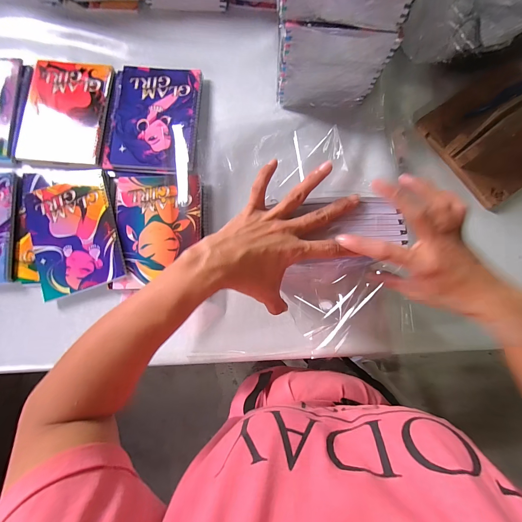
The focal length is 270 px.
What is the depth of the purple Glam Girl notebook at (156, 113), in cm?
50.1
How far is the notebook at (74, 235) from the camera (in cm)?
47.5
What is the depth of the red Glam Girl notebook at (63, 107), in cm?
50.8
